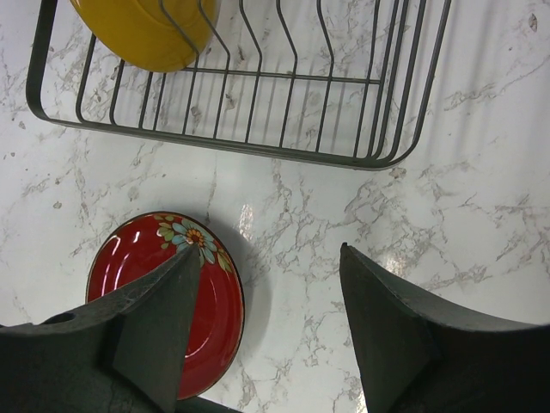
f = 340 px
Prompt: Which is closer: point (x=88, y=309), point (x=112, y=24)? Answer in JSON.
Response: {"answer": "point (x=88, y=309)"}

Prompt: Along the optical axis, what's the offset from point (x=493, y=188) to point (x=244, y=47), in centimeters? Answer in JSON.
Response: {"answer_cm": 5.6}

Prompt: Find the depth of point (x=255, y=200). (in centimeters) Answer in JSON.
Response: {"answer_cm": 29.9}

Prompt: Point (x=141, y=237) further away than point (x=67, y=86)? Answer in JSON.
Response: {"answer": false}

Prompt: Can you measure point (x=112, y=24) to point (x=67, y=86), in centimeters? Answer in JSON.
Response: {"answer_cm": 15.6}

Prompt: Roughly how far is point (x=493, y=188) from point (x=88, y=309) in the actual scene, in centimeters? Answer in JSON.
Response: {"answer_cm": 27.8}

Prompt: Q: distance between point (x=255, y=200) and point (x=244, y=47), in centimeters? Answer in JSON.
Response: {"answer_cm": 14.3}

